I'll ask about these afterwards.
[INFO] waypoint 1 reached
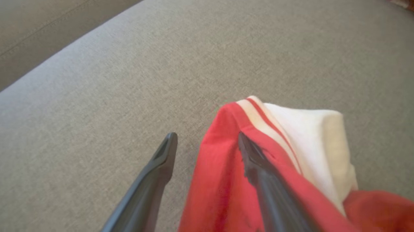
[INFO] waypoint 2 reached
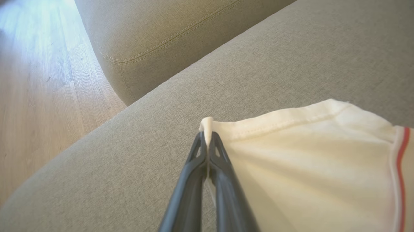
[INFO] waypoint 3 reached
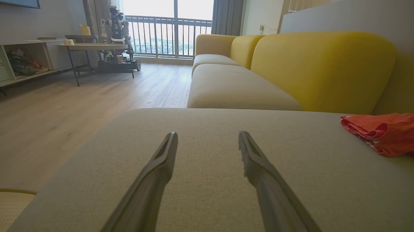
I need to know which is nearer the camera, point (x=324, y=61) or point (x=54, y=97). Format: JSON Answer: {"estimate": "point (x=324, y=61)"}
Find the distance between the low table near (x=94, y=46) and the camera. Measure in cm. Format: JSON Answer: {"estimate_cm": 187.5}
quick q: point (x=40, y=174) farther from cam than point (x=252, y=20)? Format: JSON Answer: {"estimate": false}
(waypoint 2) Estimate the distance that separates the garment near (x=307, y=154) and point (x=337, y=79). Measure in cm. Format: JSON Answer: {"estimate_cm": 8.0}
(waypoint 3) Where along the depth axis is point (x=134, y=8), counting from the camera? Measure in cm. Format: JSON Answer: {"estimate_cm": 331.7}
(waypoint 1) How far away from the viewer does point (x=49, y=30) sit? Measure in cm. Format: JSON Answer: {"estimate_cm": 25.6}
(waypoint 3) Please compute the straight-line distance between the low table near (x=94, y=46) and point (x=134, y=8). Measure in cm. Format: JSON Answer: {"estimate_cm": 212.0}
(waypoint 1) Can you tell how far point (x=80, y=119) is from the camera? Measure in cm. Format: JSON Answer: {"estimate_cm": 13.2}
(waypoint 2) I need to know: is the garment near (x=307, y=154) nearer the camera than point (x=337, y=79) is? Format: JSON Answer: {"estimate": true}
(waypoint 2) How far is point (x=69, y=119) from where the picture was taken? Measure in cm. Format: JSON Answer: {"estimate_cm": 72.4}
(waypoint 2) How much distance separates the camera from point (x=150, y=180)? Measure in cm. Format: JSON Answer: {"estimate_cm": 13.5}
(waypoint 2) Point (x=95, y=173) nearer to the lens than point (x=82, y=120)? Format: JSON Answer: {"estimate": true}
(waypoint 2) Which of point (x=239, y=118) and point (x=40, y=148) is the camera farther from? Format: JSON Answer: {"estimate": "point (x=40, y=148)"}
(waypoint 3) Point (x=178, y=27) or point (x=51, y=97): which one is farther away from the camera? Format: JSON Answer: {"estimate": "point (x=178, y=27)"}
